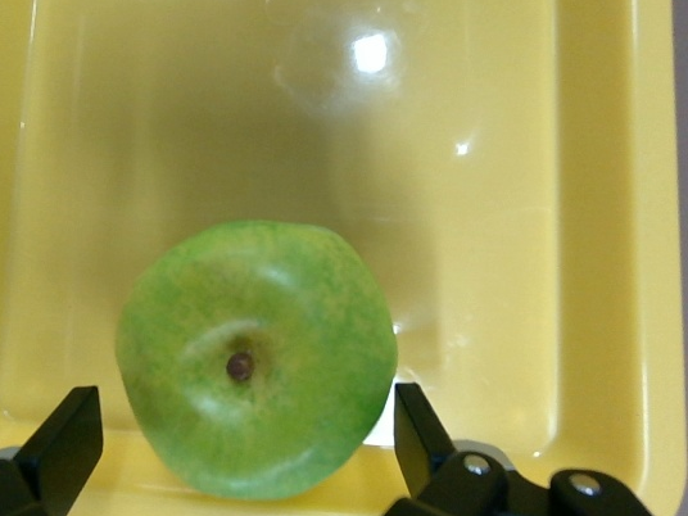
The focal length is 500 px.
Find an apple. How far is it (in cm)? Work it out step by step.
Pixel: (256, 342)
Opposite edges: (198, 234), (321, 481)
Apparent size = sqrt((321 - 198)^2 + (481 - 234)^2) = 276 px
Actual size ≈ 7.0 cm
Depth = focal length * actual size / apparent size = 500 * 7.0 / 276 = 12.7 cm
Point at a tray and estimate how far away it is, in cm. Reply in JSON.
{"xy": [435, 81], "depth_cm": 19.5}
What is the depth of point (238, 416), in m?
0.120
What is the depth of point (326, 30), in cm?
19.9
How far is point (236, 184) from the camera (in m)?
0.194
